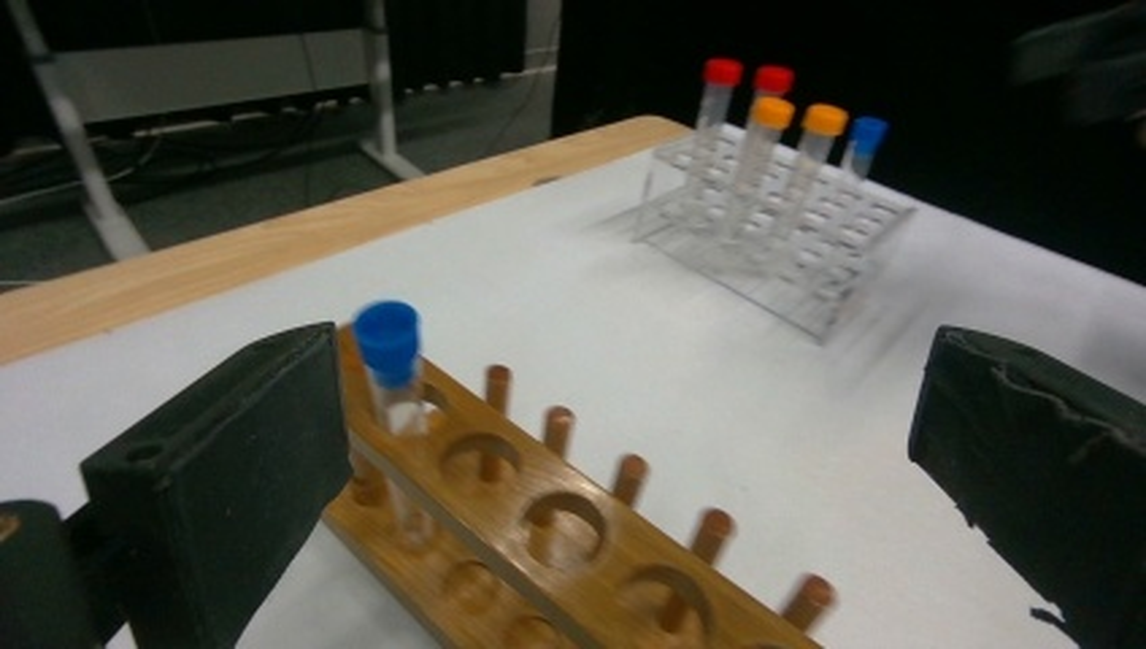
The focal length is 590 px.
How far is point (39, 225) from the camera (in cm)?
138.2
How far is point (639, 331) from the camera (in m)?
0.35
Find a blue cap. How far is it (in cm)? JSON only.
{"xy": [387, 342], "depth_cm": 14.4}
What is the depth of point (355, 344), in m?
0.19
